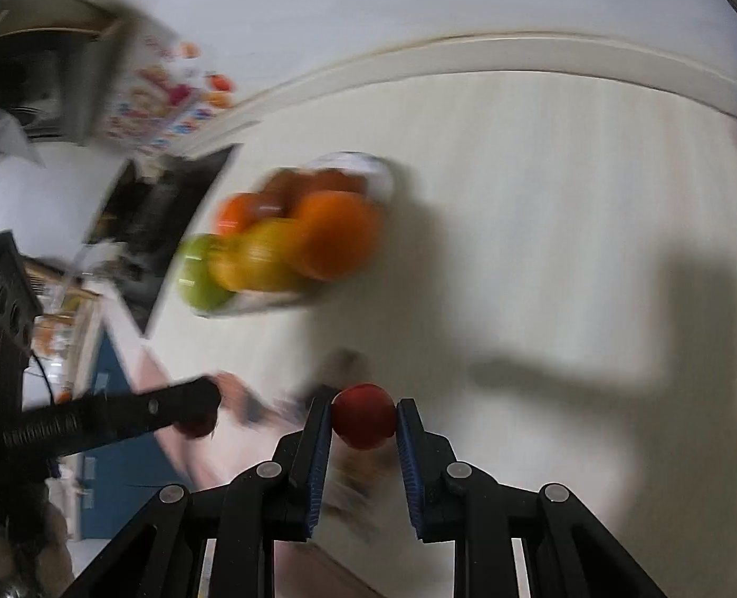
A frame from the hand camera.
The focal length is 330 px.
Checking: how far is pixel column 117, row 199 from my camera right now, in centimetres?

About 68.4 centimetres

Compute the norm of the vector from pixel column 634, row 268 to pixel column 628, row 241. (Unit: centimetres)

About 2.0 centimetres

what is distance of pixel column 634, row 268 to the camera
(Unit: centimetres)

About 15.5 centimetres

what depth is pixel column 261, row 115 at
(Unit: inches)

About 20.7 inches

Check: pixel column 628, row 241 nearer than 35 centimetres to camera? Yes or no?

Yes

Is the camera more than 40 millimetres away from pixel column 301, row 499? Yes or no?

Yes

